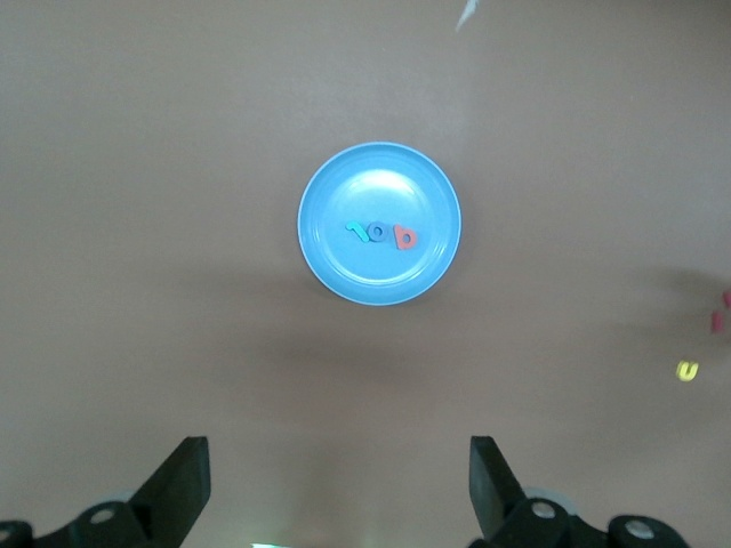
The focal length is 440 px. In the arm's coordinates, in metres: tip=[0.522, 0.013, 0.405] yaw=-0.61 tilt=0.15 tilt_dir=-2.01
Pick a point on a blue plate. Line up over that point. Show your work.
Blue plate: at (379, 223)
Where the gripper would land: (352, 252)
Offset right in the image ≈ 0.036 m
Offset up in the image ≈ 0.036 m
Image right, in the arm's axes = (cos(yaw), sin(yaw)) = (cos(-0.61), sin(-0.61)) = (0.820, -0.573)
Image up, in the arm's axes = (-sin(yaw), cos(yaw)) = (0.573, 0.820)
Move = offset right × image right + offset up × image up = 0.036 × (0.820, -0.573) + 0.036 × (0.573, 0.820) = (0.050, 0.009) m
New position = tip + move = (0.522, 0.013) + (0.050, 0.009) = (0.572, 0.022) m
Distance to move = √(0.050² + 0.009²) = 0.051 m
Already lined up (within 0.02 m)? 0.051 ≥ 0.02, so no
